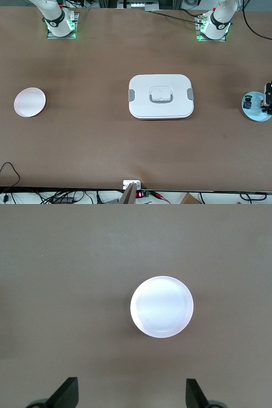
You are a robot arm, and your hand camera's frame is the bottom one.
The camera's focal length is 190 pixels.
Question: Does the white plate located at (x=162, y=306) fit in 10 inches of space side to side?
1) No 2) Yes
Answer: 2

